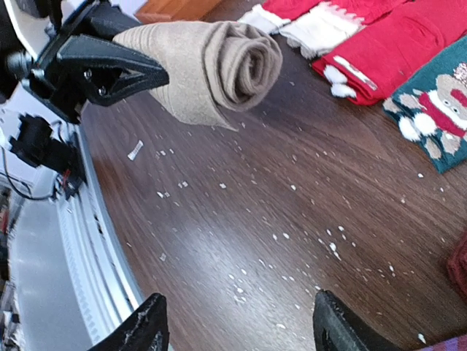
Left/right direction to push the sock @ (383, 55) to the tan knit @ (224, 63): left.
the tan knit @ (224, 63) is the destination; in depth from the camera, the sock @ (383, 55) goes closer
